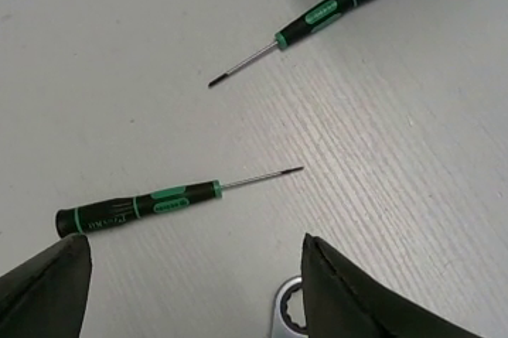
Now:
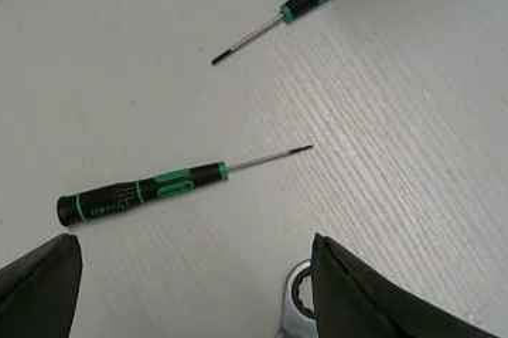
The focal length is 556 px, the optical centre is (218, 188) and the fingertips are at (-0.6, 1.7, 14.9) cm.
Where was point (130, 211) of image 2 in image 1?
[126, 225]
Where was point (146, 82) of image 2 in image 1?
[145, 102]
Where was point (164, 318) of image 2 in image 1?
[157, 331]
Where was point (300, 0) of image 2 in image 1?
[294, 29]
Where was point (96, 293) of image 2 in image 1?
[92, 304]
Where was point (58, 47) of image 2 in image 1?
[60, 65]
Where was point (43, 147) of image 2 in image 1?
[43, 162]
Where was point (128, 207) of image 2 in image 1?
[124, 221]
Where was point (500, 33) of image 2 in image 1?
[481, 66]
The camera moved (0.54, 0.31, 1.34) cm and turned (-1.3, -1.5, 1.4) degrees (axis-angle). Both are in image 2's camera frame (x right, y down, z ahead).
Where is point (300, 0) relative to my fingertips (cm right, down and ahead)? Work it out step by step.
Same point in image 1: (294, 29)
Lens distortion: small
With the camera's turn undone = (294, 29) rotated by (1.3, 1.5, -1.4) degrees = (305, 13)
Shift in y = 13 - 0 = 13 px
Pixels from centre = 13 - 188 = -175 px
Depth = (focal length * move down - pixels from centre * move ahead) / shift = (556 * 0.31 - (-175) * 1.34) / 13 = (172.36 - (-234.5)) / 13 = 406.86 / 13 = 31.3 cm
Right of the camera = (x - centre x) * depth / focal length = (300 - 218) * 31.3 / 556 = 4.6 cm
Down from the camera = (y - centre y) * depth / focal length = (0 - 188) * 31.3 / 556 = -10.6 cm
Offset = (right, down, depth) - fingertips = (4.6, -10.6, 31.3) - (-0.6, 1.7, 14.9) = (5.2, -12.3, 16.4) cm
Would the fingertips close on that exact spot? no
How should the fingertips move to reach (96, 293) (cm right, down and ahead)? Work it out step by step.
Same point in image 1: (92, 304)
Lens distortion: small
With the camera's turn undone = (92, 304) rotated by (1.3, 1.5, -1.4) degrees = (110, 293)
Shift in x = 110 - 96 = 14 px
Pixels from centre = 110 - 218 = -108 px
Depth = (focal length * move right - pixels from centre * move ahead) / shift = (556 * 0.54 - (-108) * 1.34) / 14 = (300.24 - (-144.72)) / 14 = 444.96 / 14 = 31.8 cm
Right of the camera = (x - centre x) * depth / focal length = (96 - 218) * 31.8 / 556 = -7.0 cm
Down from the camera = (y - centre y) * depth / focal length = (293 - 188) * 31.8 / 556 = 6.0 cm
Offset = (right, down, depth) - fingertips = (-7.0, 6.0, 31.8) - (-0.6, 1.7, 14.9) = (-6.4, 4.3, 16.9) cm
Would the fingertips close on that exact spot? no
